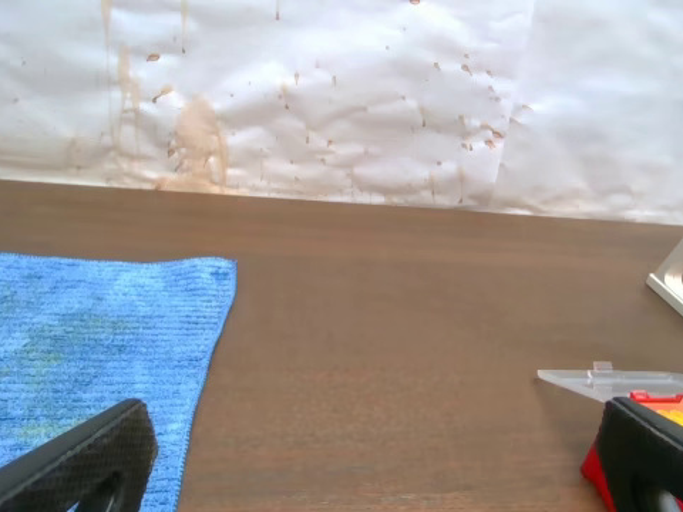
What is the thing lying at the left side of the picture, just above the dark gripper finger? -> A blue cloth
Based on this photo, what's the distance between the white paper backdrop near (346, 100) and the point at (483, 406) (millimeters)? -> 396 mm.
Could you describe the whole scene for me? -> A brown wood-look surface fills most of the view, with a white, brown-stained sheet behind it. A blue cloth lies on the left, while a red item with a clear flap and part of a pale, metallic-looking object show at the right edge. Two dark gripper fingers reach in from the bottom corners.
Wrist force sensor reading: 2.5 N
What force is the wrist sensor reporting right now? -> 2.5 N
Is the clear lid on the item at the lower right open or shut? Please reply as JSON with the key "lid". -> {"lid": "open"}
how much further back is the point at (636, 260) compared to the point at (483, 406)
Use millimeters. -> 226 mm.
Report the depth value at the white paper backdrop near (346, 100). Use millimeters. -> 568 mm.
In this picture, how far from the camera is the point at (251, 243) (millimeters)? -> 506 mm.
